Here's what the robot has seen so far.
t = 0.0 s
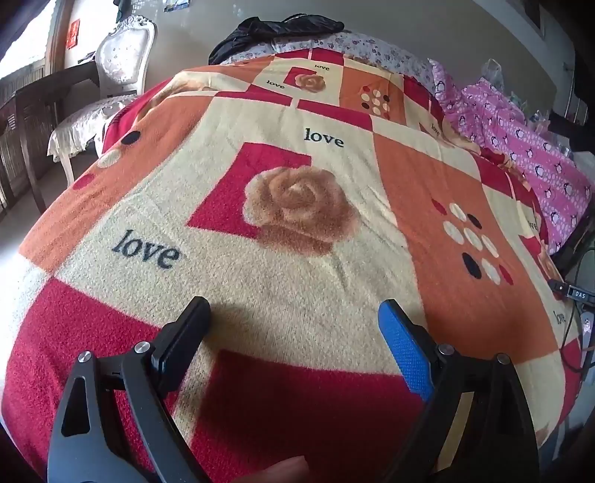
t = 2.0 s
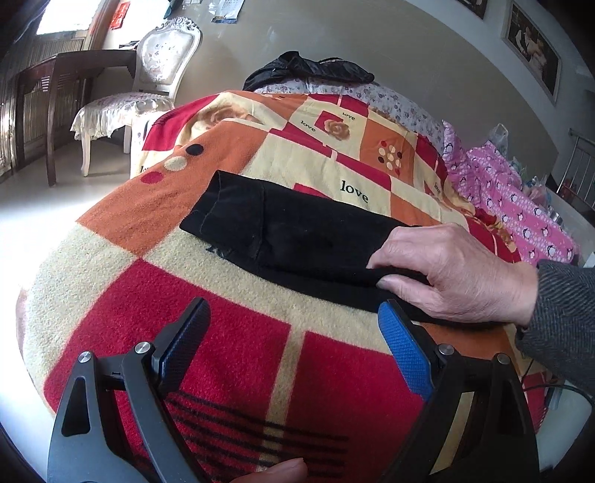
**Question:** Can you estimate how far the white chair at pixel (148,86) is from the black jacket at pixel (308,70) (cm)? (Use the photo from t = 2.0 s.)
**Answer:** 103.1

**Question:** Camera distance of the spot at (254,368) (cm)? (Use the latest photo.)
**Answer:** 12.5

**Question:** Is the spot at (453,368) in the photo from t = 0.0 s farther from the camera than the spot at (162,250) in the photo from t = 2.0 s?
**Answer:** Nope.

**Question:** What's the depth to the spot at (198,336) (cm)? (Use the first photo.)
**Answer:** 9.4

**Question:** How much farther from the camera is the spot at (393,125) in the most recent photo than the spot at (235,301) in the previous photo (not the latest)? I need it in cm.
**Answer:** 74.3

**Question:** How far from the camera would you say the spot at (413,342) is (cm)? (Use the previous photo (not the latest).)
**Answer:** 7.7

